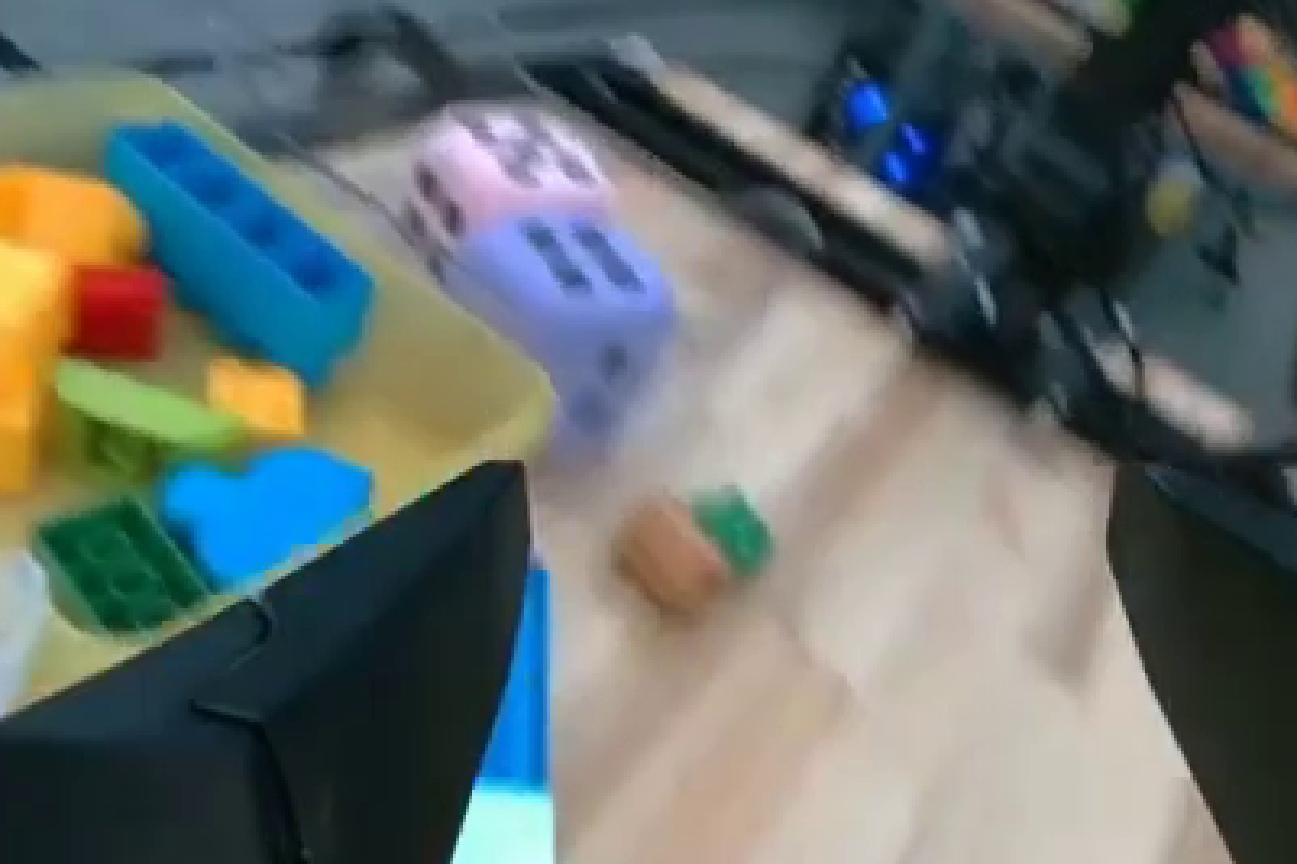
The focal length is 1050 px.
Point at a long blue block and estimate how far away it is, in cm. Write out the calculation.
Location: (273, 286)
Edge pixels: (106, 150), (349, 350)
Span in pixels = √((349 − 106)² + (350 − 150)²) = 315 px
Real span ≈ 13.0 cm
Distance = focal length × real span / span in pixels = 1050 × 13.0 / 315 = 43.3 cm
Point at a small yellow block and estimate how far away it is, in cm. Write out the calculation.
Location: (253, 389)
Edge pixels: (207, 391), (303, 409)
Span in pixels = √((303 − 207)² + (409 − 391)²) = 98 px
Real span ≈ 3.6 cm
Distance = focal length × real span / span in pixels = 1050 × 3.6 / 98 = 38.6 cm
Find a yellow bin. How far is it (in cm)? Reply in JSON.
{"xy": [431, 406], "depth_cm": 43.3}
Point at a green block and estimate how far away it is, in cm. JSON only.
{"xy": [143, 432], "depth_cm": 35.2}
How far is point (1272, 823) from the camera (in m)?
0.08
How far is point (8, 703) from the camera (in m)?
0.27
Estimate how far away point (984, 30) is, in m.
1.87
